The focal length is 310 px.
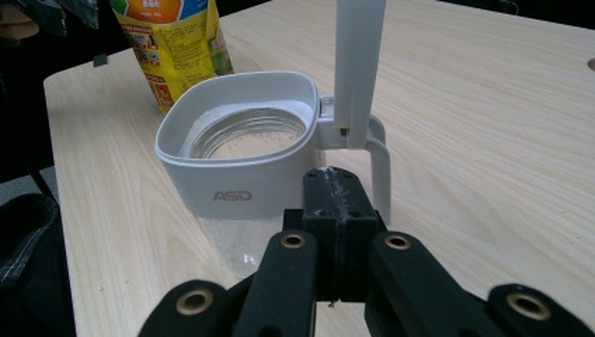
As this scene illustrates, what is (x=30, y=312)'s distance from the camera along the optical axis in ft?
0.90

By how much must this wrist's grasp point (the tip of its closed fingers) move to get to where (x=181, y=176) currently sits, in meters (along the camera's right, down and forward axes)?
(-0.058, -0.003, 0.018)

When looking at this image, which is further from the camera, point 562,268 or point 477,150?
point 477,150

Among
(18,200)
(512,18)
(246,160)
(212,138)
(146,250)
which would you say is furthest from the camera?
(512,18)

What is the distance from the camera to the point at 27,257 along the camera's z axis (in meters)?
0.32

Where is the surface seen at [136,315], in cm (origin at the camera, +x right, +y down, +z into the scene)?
(-9.9, 9.1, 18.8)

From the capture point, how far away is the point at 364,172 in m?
0.25

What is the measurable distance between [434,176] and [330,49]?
262mm

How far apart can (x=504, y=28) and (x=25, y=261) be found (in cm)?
63.3

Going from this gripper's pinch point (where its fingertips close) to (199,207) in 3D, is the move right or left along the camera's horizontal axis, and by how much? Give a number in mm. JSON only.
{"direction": "left", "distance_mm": 54}

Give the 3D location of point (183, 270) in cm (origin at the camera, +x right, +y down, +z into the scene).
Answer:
(-7.7, 6.9, 20.7)

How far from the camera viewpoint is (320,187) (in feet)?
0.31

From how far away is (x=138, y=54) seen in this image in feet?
1.02

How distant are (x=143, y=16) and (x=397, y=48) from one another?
0.30 meters

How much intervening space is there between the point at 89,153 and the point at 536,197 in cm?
40.2

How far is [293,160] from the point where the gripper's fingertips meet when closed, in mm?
20

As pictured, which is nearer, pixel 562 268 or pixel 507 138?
pixel 562 268

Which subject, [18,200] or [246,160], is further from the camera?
[18,200]

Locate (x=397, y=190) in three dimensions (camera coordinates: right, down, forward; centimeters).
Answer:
(7.7, 1.7, 23.3)

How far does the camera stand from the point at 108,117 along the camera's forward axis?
0.37 metres

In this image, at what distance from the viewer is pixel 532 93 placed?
0.30 meters

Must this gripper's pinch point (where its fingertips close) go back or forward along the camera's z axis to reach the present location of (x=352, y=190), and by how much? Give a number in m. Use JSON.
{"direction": "back", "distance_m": 0.022}

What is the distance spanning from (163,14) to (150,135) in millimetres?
123

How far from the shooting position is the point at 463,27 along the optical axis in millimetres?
427

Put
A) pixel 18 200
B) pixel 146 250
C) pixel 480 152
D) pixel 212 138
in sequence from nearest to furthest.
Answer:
1. pixel 212 138
2. pixel 146 250
3. pixel 480 152
4. pixel 18 200

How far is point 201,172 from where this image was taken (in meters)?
0.12

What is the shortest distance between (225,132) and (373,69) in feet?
0.34
